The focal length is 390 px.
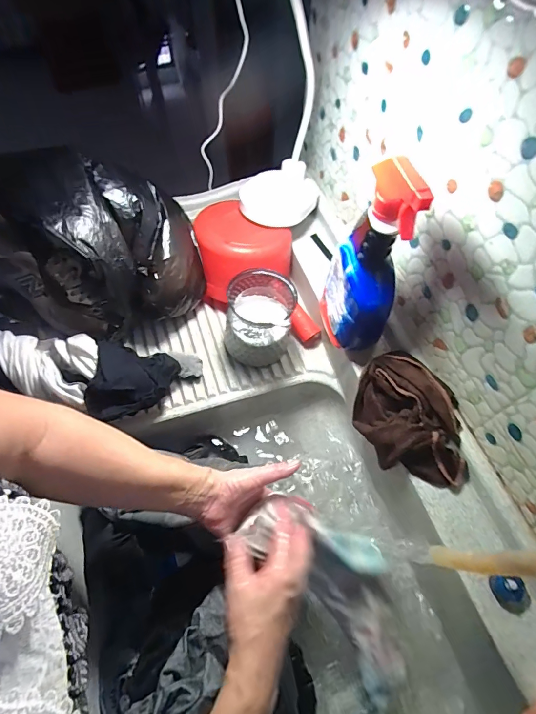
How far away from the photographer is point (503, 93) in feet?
1.026

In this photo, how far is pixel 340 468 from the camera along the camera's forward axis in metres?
0.628

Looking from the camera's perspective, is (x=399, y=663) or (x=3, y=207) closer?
(x=399, y=663)

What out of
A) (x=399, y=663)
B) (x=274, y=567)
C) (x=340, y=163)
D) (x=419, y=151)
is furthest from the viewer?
(x=340, y=163)

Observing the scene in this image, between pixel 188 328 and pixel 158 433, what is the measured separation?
181 mm

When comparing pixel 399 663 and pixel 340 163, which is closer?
pixel 399 663

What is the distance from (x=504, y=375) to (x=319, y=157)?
19.16 inches

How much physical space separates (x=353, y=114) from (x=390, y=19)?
129mm

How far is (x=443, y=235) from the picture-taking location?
438mm

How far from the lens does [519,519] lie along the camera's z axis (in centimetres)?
44.3

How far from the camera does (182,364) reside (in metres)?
0.595

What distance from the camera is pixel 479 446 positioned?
482mm

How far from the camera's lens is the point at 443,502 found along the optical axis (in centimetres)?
47.8

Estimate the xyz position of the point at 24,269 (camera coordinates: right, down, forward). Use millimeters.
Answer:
(-354, -126, 561)

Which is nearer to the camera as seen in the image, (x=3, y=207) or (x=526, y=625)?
(x=526, y=625)

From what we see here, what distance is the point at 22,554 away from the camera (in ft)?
0.698

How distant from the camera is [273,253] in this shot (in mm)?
621

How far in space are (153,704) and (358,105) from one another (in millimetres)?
752

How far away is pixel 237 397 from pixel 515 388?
0.375 m

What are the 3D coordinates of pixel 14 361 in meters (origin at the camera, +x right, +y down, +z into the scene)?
(-0.333, 0.006, 0.508)

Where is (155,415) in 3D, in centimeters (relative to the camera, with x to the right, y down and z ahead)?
(-17.0, 8.8, 58.4)

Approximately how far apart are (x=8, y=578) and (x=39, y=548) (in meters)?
0.024

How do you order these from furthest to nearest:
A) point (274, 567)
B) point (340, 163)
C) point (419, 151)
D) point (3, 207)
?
point (340, 163) > point (3, 207) > point (419, 151) > point (274, 567)
